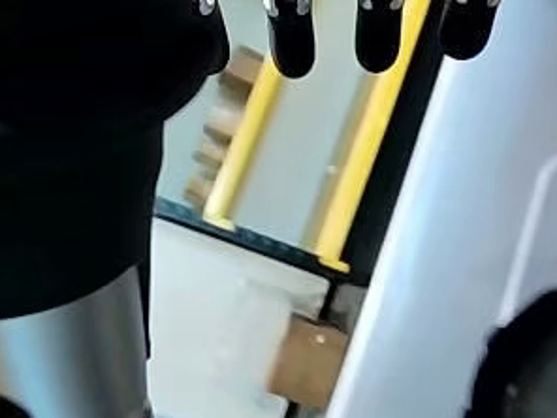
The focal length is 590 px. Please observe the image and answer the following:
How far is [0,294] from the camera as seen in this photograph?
0.069m

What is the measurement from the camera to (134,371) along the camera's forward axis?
87 millimetres

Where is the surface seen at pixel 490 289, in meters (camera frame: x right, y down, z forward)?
(0.114, 0.043, 0.312)

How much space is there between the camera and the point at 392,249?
12.13 inches

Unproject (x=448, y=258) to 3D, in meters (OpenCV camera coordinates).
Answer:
(0.091, 0.027, 0.309)

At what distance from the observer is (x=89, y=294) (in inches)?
2.91

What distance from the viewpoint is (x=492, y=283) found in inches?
12.28

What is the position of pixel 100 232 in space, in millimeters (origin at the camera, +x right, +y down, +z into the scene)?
(-19, 2, 70)

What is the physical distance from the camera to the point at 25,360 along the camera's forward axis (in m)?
0.076

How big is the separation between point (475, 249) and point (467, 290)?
0.074 feet

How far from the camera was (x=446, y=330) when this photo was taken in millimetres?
311

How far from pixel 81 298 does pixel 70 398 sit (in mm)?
16

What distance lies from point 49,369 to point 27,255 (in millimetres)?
18

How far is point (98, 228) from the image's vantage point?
6.9 cm

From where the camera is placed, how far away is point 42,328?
0.074 m
